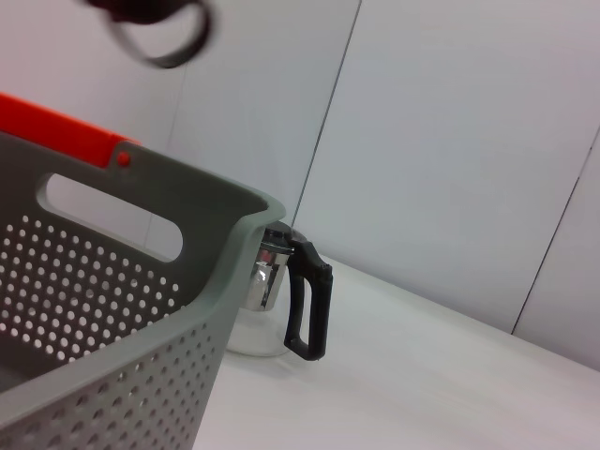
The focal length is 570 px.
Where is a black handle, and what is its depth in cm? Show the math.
Position in the image: (307, 266)
Opposite edges: (306, 359), (311, 243)
Apparent size = √((311 − 306)² + (359 − 243)²) = 116 px
Physical size ≈ 11.0 cm
Distance = focal length × physical size ÷ apparent size = 570 × 11.0 ÷ 116 = 54.1 cm
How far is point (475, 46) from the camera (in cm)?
84.0
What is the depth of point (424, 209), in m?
0.907
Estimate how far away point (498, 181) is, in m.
0.861
